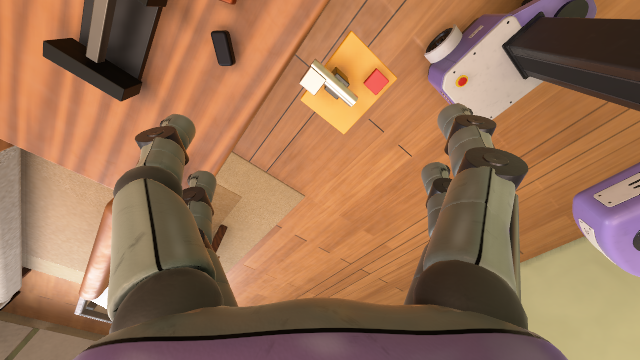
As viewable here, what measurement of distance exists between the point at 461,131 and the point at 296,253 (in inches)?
82.75

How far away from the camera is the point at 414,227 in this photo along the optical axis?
181.6 centimetres

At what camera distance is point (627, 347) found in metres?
1.42

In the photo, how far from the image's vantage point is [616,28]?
1.848ft

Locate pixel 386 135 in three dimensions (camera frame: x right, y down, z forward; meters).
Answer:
(0.396, -0.265, 1.342)

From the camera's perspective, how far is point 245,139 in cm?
138.0

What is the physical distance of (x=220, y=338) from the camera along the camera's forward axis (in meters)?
0.03

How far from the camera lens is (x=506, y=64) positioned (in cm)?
88.1

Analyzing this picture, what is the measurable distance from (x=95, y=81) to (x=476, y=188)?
1.898 feet

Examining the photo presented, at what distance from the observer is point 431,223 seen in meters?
0.11

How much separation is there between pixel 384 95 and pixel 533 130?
910 millimetres

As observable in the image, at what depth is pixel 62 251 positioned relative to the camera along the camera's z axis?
2.10 m

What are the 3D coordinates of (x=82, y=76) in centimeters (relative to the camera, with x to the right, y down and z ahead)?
(-41.3, -18.0, 39.2)

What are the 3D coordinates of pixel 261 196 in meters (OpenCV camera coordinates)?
(-0.426, 0.120, 1.639)

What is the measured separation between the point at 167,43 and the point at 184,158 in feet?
1.50

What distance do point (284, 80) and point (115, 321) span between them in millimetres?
1263

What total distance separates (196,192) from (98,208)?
2.33 m

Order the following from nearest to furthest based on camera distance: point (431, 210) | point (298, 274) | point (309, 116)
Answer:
point (431, 210), point (309, 116), point (298, 274)

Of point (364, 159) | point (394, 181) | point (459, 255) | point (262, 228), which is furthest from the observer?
point (262, 228)

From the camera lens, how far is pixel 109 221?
42.3 cm

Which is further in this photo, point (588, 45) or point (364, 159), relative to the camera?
point (364, 159)

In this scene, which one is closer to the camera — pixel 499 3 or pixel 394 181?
pixel 499 3

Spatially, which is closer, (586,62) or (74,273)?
(586,62)
